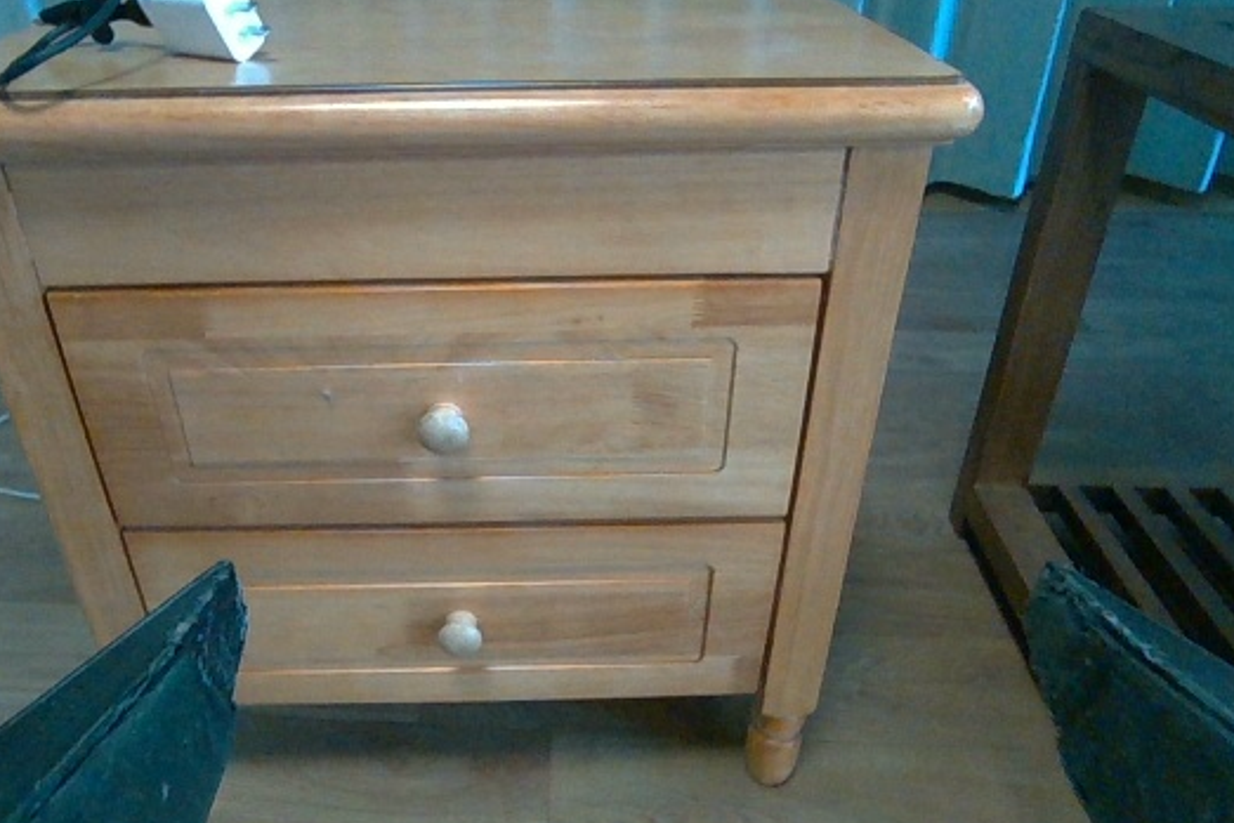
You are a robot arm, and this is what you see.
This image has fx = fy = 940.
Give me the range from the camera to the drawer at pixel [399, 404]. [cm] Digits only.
47.7

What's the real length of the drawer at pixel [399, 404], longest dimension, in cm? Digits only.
36.7

